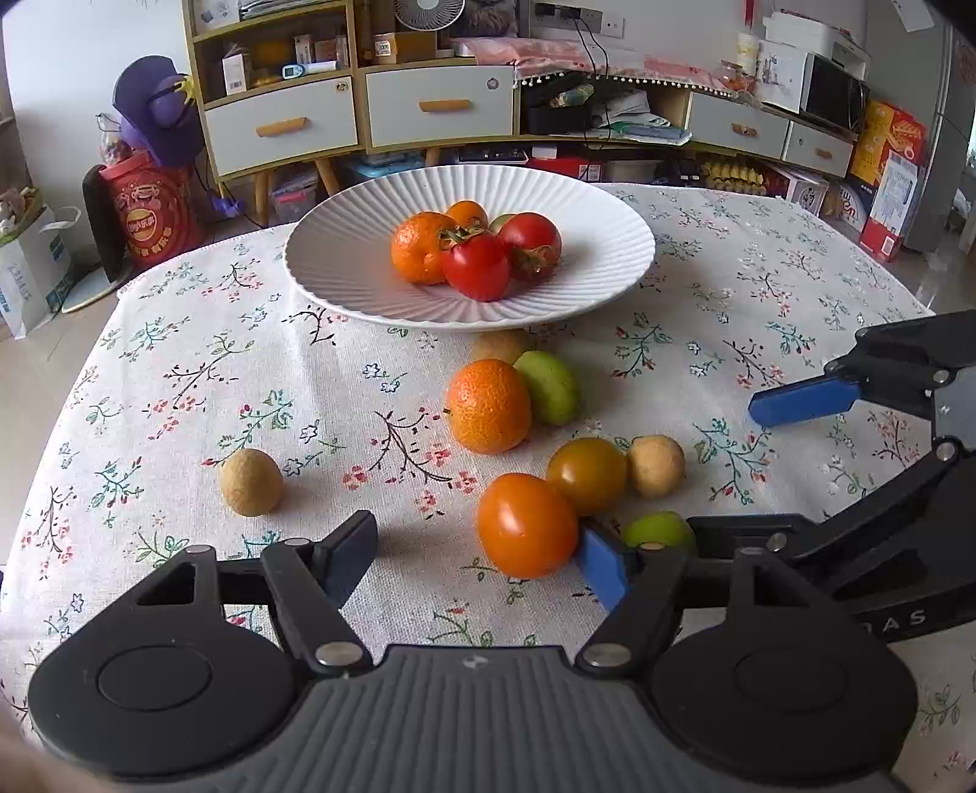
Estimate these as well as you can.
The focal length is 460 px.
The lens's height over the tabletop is 14.8 cm.
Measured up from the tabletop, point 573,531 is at 2.0 cm.
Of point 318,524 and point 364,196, point 318,524 is lower.
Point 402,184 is 3.7 cm above the tabletop.
